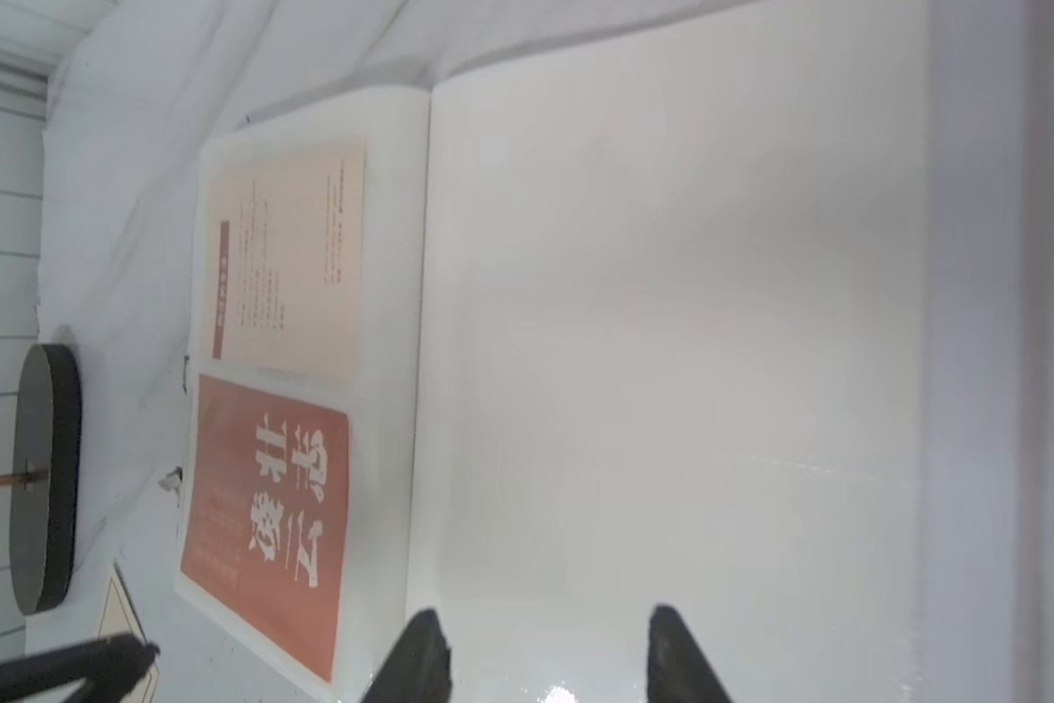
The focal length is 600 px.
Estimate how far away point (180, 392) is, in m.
0.397
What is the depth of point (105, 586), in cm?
45.1
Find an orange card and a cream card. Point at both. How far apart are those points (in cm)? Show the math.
Orange card: at (265, 522), depth ≈ 27.9 cm
Cream card: at (283, 222), depth ≈ 28.8 cm
Difference across the image ≈ 13.2 cm
Depth difference = 28.8 − 27.9 = 0.9 cm
Total distance = √(difference across the image² + depth difference²) = √(13.2² + 0.9²) = 13.2 cm
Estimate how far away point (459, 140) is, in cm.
24.3
